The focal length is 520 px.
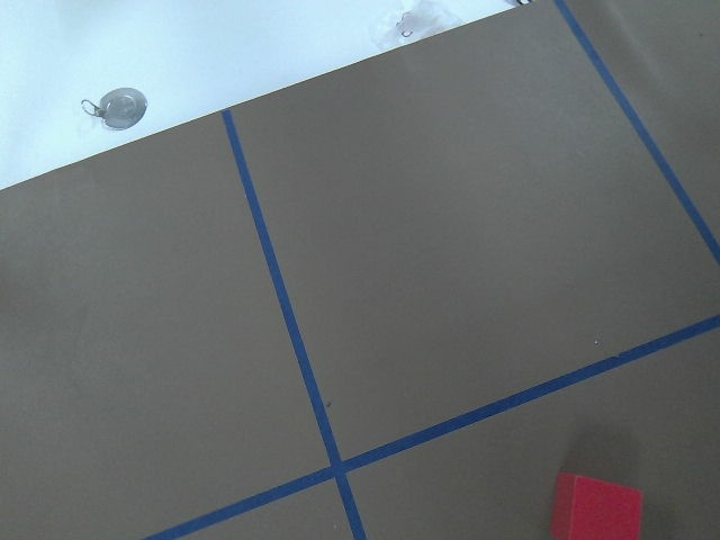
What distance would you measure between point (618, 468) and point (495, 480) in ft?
0.344

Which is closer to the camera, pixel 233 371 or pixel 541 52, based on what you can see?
pixel 233 371

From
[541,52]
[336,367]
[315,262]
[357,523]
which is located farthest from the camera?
[541,52]

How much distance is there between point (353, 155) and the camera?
56.1 cm

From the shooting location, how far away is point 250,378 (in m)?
0.497

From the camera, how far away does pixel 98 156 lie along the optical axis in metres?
0.590

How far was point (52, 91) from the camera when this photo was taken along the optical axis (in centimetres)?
73.4

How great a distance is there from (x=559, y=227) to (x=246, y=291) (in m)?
0.318

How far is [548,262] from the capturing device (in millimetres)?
507

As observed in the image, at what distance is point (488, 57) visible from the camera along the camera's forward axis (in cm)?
58.5

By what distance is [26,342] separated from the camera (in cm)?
52.8

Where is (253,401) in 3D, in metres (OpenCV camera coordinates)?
(-0.100, 0.121, 0.490)

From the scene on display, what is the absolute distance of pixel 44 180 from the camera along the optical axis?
1.922 feet

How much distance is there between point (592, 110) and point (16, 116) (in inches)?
29.40

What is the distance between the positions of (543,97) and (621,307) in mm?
239

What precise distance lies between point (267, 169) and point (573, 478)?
41.3 cm

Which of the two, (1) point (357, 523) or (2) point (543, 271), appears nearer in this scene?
(1) point (357, 523)

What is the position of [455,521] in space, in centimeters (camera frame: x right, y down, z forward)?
(8.1, 21.3, 44.5)

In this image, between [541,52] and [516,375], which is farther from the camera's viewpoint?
[541,52]

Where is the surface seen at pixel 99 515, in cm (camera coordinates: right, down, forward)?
(-23.5, 22.0, 47.0)

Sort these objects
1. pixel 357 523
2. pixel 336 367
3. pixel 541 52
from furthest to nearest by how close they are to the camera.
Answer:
1. pixel 541 52
2. pixel 336 367
3. pixel 357 523

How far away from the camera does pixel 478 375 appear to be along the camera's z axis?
0.480 meters

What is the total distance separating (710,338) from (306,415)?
37.5 cm
